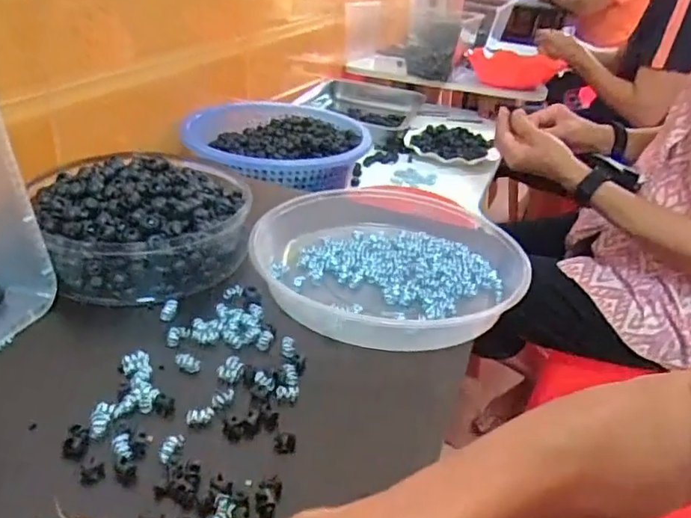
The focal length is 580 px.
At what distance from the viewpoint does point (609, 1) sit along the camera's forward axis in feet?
7.89

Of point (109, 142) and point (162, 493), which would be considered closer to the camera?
point (162, 493)

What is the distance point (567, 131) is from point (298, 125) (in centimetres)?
43.8

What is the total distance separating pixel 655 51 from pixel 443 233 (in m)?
1.03

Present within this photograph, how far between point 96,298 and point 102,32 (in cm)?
40.8

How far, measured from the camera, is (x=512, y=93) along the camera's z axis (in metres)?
1.39

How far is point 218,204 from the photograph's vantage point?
533 mm

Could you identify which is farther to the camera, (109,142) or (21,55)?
(109,142)

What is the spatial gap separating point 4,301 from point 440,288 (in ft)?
1.14

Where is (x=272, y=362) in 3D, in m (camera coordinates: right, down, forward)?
(-0.052, 0.074, 0.417)

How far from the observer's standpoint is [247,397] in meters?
0.38

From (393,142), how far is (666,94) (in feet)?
2.22

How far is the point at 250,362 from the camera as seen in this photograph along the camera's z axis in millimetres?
418

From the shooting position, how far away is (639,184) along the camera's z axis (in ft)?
2.86

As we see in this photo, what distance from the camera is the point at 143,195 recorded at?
491 millimetres

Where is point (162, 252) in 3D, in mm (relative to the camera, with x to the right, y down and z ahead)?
(-143, -5, 451)

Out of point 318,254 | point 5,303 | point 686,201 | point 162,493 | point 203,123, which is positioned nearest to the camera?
point 162,493

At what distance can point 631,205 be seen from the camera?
0.84m

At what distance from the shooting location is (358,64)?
4.810 feet

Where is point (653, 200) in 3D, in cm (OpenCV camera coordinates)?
(44.3, -8.5, 85.4)

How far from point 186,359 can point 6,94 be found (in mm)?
417

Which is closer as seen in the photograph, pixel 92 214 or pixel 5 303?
pixel 5 303

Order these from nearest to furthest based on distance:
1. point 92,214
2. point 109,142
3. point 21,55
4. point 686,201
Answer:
1. point 92,214
2. point 21,55
3. point 109,142
4. point 686,201
